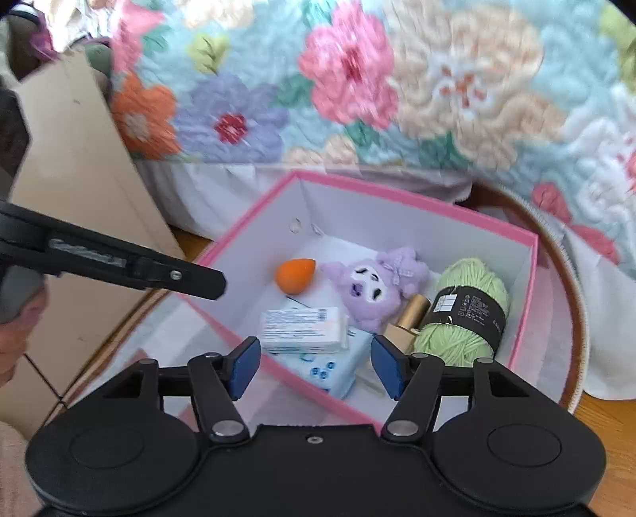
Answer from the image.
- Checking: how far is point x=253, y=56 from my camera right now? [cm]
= 29.0
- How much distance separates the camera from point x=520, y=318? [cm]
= 19.0
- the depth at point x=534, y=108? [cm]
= 14.0
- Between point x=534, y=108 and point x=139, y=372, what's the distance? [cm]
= 26.2
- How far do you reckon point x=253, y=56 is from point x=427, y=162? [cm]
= 24.8
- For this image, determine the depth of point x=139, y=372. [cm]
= 7.7
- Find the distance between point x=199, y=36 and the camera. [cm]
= 26.5
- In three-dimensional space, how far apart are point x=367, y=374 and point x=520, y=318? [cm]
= 15.6
